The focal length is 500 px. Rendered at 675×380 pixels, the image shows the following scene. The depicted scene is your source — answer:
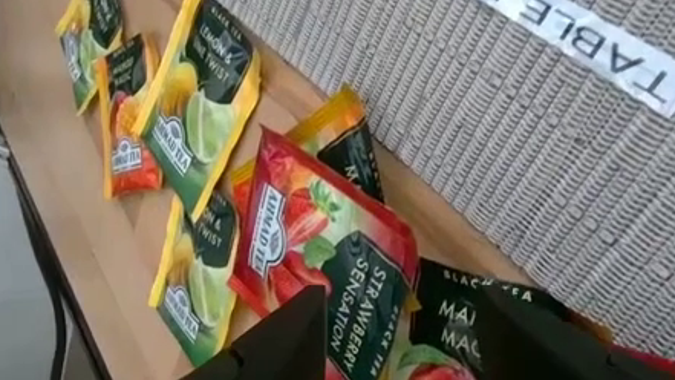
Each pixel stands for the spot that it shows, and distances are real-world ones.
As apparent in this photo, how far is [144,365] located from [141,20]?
0.591ft

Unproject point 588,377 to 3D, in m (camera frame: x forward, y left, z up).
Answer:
(0.062, -0.033, -0.025)

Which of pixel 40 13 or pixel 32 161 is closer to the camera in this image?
pixel 40 13

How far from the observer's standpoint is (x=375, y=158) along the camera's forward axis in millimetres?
145

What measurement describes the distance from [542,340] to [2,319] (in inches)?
128.88

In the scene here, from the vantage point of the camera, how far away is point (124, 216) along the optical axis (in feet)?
0.917

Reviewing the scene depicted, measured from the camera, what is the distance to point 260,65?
186 millimetres

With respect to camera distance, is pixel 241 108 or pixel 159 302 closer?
pixel 241 108

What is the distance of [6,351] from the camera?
2.798 meters

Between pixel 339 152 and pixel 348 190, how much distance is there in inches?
0.57

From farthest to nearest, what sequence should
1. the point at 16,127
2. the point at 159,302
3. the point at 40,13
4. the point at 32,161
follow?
the point at 16,127 → the point at 32,161 → the point at 40,13 → the point at 159,302

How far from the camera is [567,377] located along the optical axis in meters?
0.066

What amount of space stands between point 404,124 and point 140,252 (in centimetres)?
18.7

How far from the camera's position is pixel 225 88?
0.197 m

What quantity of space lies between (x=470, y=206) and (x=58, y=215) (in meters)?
0.338

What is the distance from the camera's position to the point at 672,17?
91 mm

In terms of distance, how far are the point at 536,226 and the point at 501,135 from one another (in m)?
0.023

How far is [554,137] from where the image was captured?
0.352ft

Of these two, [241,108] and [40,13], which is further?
[40,13]

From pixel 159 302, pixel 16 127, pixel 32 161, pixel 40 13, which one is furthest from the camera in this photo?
pixel 16 127

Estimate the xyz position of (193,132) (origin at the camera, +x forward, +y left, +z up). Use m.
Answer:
(0.211, 0.059, 0.024)

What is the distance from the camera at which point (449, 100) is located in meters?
0.127

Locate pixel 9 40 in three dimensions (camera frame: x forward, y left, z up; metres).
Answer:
(0.439, 0.276, 0.125)
